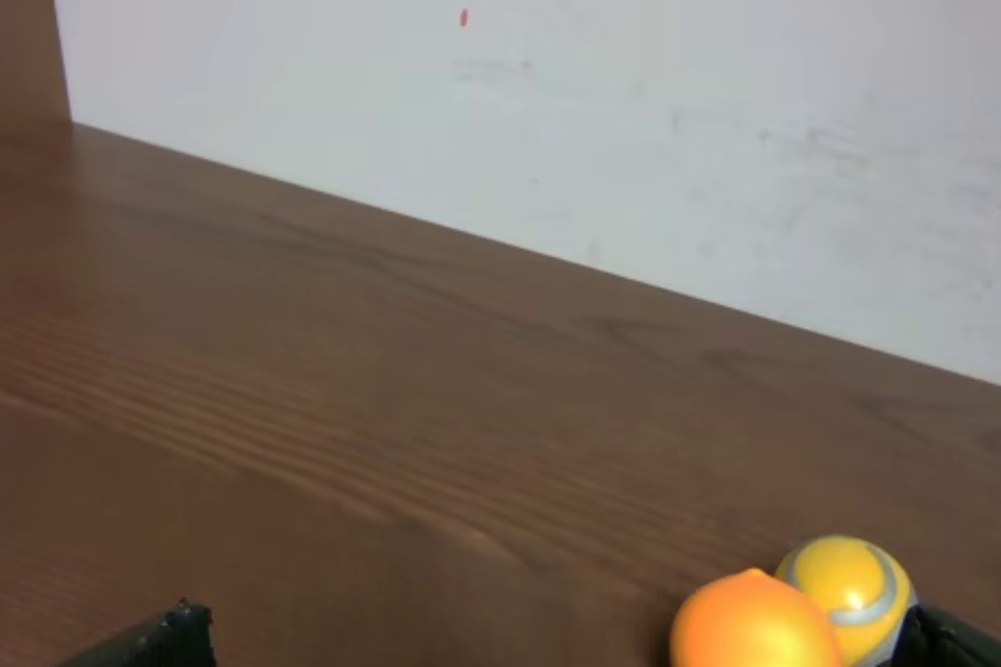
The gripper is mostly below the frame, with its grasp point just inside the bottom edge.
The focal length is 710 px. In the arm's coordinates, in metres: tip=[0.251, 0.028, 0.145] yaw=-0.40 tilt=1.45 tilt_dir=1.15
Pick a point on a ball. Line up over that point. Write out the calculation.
Ball: at (847, 574)
Where the gripper would land: below the picture
Offset right in the picture ≈ 0.148 m
Offset up in the picture ≈ 0.135 m
Picture right, in the arm's axes = (cos(yaw), sin(yaw)) = (cos(-0.40), sin(-0.40)) = (0.921, -0.389)
Picture up, in the arm's axes = (-sin(yaw), cos(yaw)) = (0.389, 0.921)
Move = offset right × picture right + offset up × picture up = 0.148 × (0.921, -0.389) + 0.135 × (0.389, 0.921) = (0.189, 0.067) m
Goal = tip + move = (0.251, 0.028) + (0.189, 0.067) = (0.440, 0.095) m
Length of the move = √(0.189² + 0.067²) = 0.201 m
Lined up already (within 0.02 m)? 0.201 ≥ 0.02, so no
